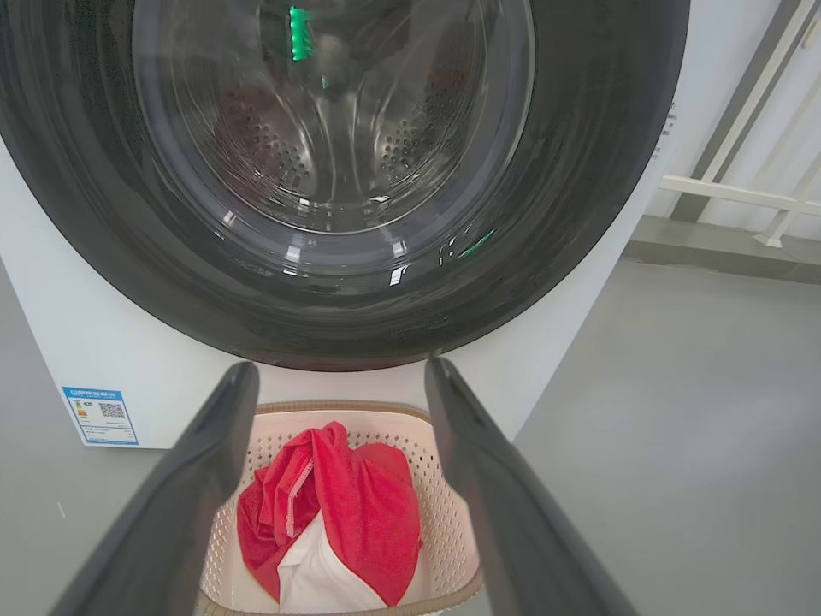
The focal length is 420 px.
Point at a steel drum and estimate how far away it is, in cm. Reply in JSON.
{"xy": [329, 145], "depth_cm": 38.7}
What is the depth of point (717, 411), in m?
0.85
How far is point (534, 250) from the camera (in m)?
0.38
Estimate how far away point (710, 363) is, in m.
0.99
